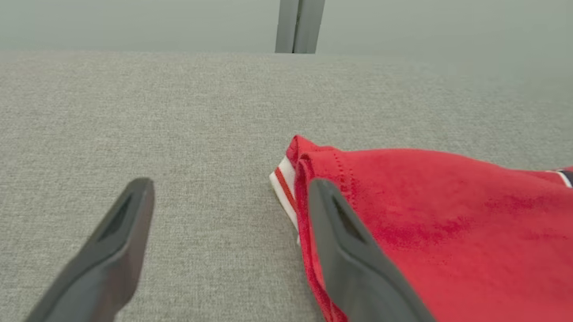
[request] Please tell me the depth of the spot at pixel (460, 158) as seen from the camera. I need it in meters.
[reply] 0.196
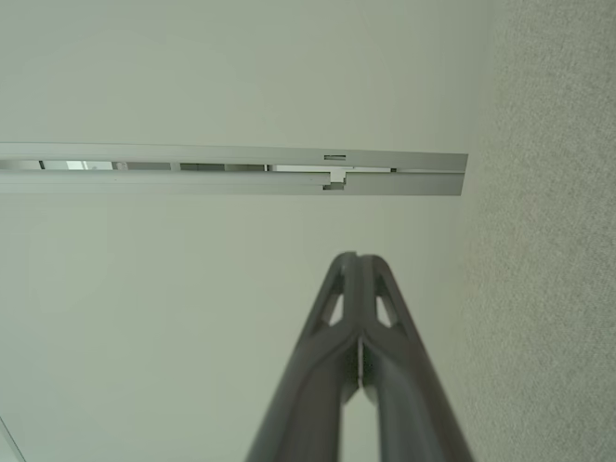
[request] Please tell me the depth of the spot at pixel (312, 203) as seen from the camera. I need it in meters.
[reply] 0.599
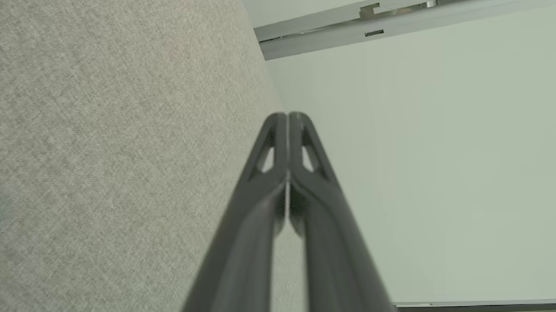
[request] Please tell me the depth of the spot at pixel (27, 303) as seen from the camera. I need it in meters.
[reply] 0.148
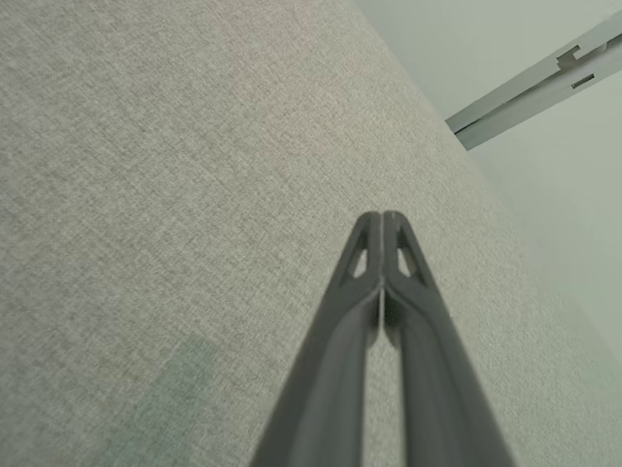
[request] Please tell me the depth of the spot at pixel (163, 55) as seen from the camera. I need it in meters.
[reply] 0.189
